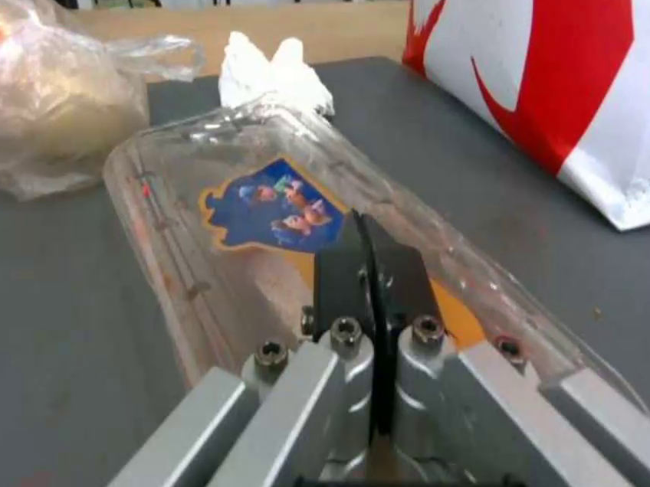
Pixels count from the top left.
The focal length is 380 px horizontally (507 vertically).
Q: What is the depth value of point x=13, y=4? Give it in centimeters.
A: ~18.4 cm.
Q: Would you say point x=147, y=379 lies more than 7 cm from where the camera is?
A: Yes.
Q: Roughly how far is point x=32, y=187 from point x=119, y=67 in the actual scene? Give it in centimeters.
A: ~6.5 cm.
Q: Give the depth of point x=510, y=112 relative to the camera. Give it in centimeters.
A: ~26.3 cm.
